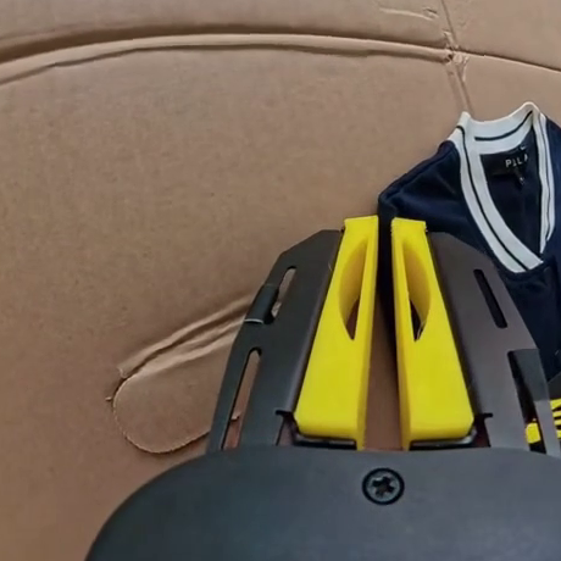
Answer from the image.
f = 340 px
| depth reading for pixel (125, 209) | 19.0 cm |
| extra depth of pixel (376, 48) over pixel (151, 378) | 5.7 cm |
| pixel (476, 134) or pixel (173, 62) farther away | pixel (476, 134) |
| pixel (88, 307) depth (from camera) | 18.4 cm |
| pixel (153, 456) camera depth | 20.0 cm |
